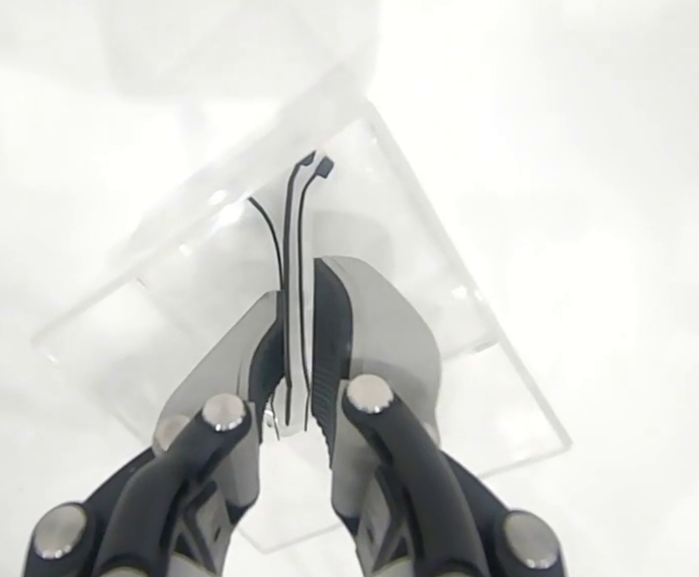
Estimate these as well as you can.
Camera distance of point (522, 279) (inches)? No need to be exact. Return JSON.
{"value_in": 5}
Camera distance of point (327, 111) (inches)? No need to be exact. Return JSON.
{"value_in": 5}
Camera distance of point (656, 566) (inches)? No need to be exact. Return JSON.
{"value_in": 8}
